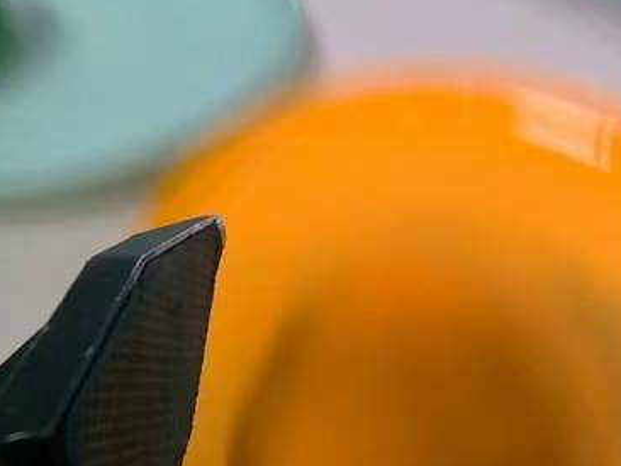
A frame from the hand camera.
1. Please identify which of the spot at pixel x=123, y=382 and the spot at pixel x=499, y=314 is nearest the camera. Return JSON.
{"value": "spot at pixel x=123, y=382"}
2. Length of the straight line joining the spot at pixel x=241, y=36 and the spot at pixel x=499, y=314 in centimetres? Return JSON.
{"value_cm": 14.2}
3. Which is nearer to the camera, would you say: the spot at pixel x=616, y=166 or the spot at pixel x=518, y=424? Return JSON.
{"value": "spot at pixel x=518, y=424"}
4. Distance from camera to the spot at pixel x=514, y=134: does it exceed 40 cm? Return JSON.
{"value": false}
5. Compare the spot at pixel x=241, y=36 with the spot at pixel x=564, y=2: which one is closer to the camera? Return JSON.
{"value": "spot at pixel x=241, y=36"}
